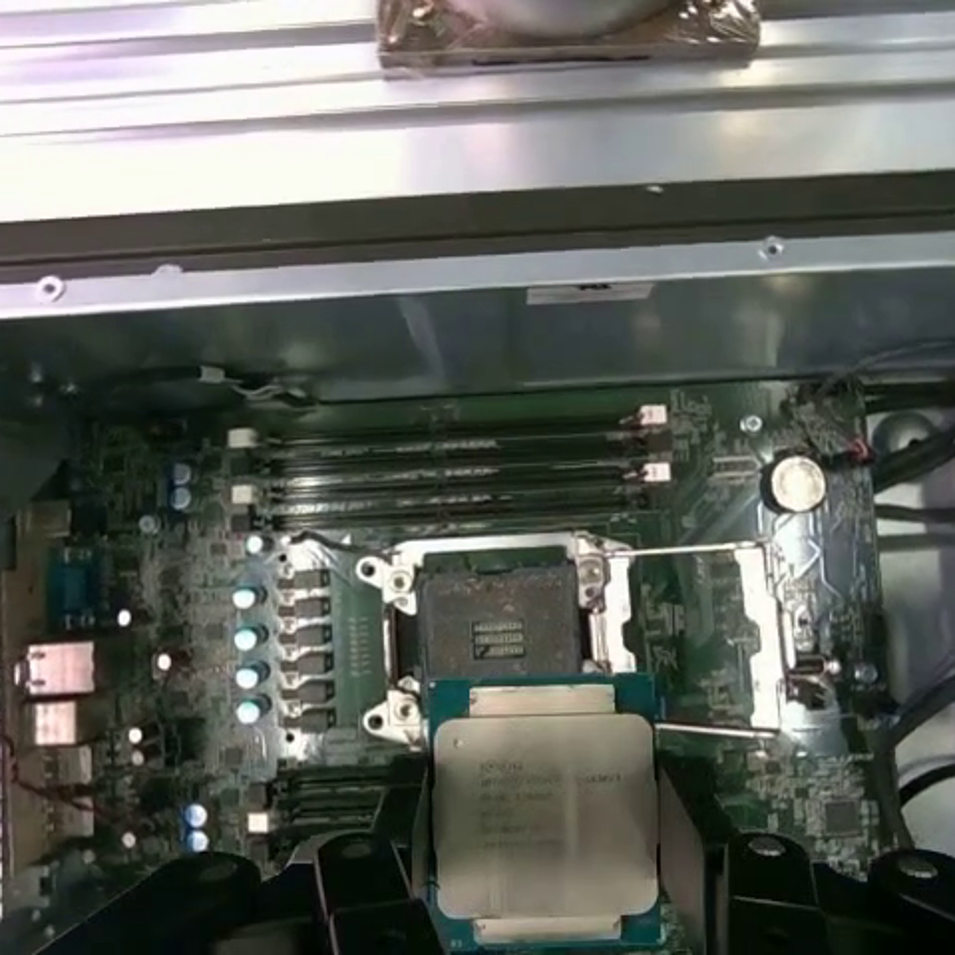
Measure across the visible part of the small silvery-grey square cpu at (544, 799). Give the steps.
Actual size ≈ 3.8 cm
Endpoints: (542, 718), (547, 917)
Size in the image = √((547 − 542)² + (917 − 718)²) = 199 px
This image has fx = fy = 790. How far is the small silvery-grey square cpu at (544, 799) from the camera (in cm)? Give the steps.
Distance = focal length × actual size ÷ size in the image = 790 × 3.8 ÷ 199 = 15.1 cm
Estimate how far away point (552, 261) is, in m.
0.150
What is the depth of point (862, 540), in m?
0.294
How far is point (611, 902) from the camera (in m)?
0.151
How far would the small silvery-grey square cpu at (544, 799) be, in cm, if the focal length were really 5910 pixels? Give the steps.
Distance = focal length × actual size ÷ size in the image = 5910 × 3.8 ÷ 199 = 112.9 cm
